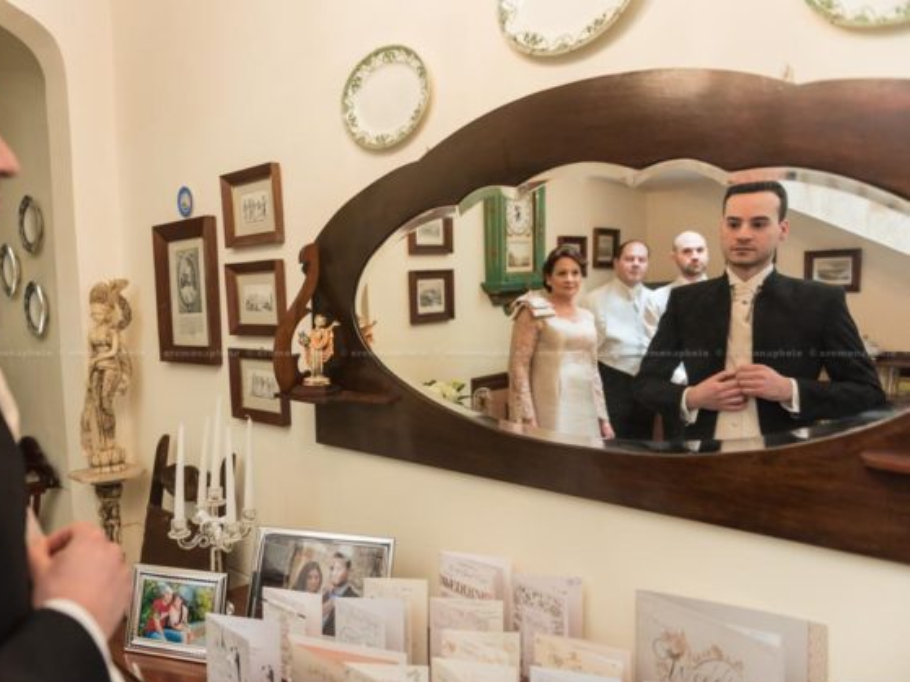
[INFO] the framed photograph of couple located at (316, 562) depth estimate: 1.65 m.
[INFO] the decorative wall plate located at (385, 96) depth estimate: 1.59 m.
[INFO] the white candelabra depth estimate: 1.75 m.
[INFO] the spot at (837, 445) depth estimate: 1.10 m.
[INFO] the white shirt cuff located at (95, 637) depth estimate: 0.84 m.
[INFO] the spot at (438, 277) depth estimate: 1.51 m.
